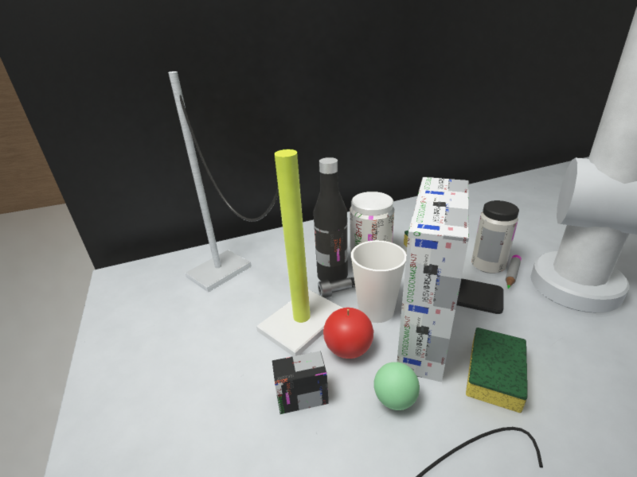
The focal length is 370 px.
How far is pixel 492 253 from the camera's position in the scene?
66.9cm

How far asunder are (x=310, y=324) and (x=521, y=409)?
0.302m

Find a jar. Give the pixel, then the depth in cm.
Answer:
(494, 236), 65.2 cm

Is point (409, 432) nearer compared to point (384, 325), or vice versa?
point (409, 432)

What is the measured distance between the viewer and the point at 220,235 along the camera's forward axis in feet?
2.955

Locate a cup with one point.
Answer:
(377, 282)

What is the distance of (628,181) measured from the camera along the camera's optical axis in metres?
0.511

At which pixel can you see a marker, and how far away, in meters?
[513, 270], 0.674 meters

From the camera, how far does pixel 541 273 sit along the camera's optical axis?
2.090 ft

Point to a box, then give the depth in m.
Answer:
(433, 274), 0.417 m

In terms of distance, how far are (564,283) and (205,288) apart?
626 millimetres

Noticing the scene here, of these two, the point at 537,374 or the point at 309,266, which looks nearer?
the point at 537,374

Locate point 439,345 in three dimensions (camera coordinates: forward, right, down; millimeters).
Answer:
(467, 153, 136)

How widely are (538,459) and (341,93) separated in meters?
0.751

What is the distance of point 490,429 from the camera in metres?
0.440

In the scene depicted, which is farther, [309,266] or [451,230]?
[309,266]

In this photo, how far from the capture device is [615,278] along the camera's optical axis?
0.613 metres

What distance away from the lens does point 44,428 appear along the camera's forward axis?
136.2 cm

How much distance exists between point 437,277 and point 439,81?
0.693m

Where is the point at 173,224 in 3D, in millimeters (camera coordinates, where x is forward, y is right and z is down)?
(844, -333, -32)

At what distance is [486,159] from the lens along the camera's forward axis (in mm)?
1106
